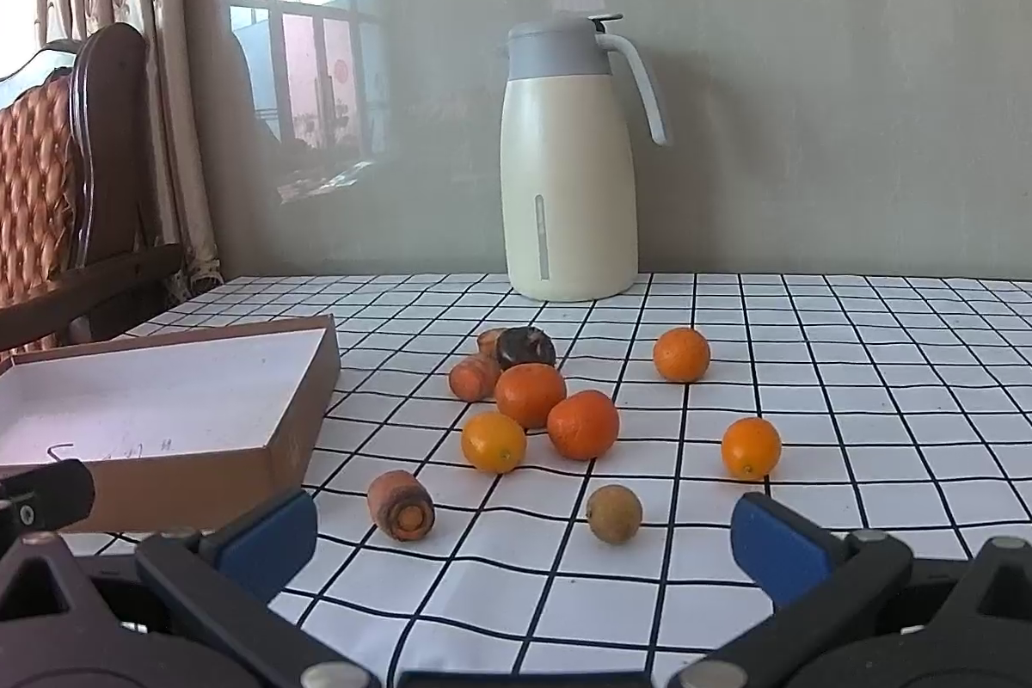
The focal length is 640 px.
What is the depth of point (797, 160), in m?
0.629
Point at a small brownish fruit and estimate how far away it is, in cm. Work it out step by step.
Location: (401, 504)
Edges: (389, 471), (411, 540)
Span in the image = sqrt((411 - 389)^2 + (540 - 471)^2) = 72 px
Physical span ≈ 3.4 cm
Depth = focal length * physical span / span in the image = 640 * 3.4 / 72 = 30.2 cm
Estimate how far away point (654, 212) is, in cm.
69.3
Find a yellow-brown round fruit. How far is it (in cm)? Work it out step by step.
Location: (611, 512)
Edges: (614, 485), (614, 543)
Span in the image = 543 - 485 = 58 px
Physical span ≈ 2.6 cm
Depth = focal length * physical span / span in the image = 640 * 2.6 / 58 = 28.7 cm
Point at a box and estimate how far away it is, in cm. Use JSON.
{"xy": [190, 426], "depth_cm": 40.5}
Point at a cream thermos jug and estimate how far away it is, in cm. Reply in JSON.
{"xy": [563, 135], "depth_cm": 56.0}
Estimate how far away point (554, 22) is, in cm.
53.3
